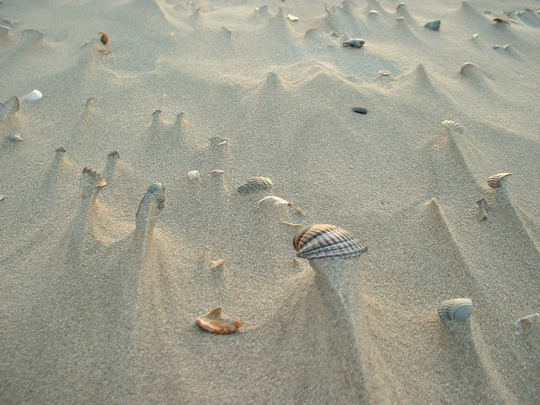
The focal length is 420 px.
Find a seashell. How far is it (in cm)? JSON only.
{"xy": [326, 242], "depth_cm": 18.9}
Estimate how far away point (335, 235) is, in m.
0.19
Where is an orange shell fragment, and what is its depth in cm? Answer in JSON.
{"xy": [218, 323], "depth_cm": 19.3}
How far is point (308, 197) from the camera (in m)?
0.26
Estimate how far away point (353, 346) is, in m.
0.17
